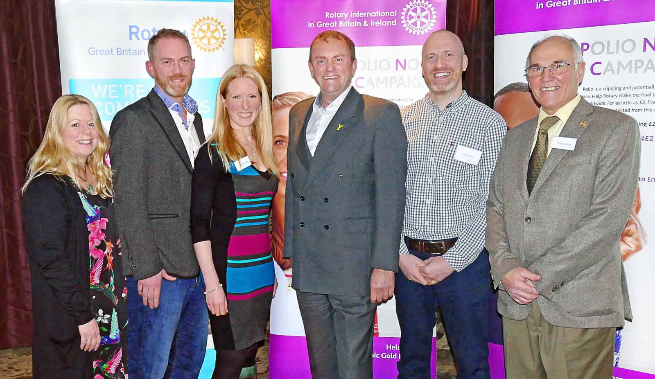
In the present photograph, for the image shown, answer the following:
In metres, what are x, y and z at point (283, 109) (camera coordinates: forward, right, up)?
(3.21, -0.29, 0.52)

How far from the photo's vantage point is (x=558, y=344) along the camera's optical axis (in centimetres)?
214

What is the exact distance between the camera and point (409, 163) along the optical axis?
2566mm

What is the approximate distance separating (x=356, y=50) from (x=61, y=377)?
2.41 metres

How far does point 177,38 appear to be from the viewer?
8.87 feet

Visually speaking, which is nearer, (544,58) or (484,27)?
(544,58)

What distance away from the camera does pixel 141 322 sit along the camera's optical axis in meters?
2.56

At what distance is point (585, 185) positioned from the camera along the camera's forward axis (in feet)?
6.82

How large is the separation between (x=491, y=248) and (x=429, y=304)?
453mm

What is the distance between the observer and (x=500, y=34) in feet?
10.0

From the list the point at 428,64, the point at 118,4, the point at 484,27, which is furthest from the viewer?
the point at 484,27

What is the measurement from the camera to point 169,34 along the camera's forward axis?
270 cm

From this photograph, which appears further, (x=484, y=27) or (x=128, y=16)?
(x=484, y=27)

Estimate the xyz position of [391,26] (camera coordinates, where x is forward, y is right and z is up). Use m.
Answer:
(3.10, 0.40, 1.03)

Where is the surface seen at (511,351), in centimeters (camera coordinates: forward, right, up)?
(232, 87, -76)

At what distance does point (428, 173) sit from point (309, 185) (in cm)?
61

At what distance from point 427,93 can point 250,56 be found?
2161 mm

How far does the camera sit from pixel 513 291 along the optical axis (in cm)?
222

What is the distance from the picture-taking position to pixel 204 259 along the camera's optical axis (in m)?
2.34

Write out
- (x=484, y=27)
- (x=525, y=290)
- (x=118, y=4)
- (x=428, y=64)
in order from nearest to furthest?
(x=525, y=290)
(x=428, y=64)
(x=118, y=4)
(x=484, y=27)

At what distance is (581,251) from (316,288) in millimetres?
1191

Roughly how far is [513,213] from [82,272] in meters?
1.97
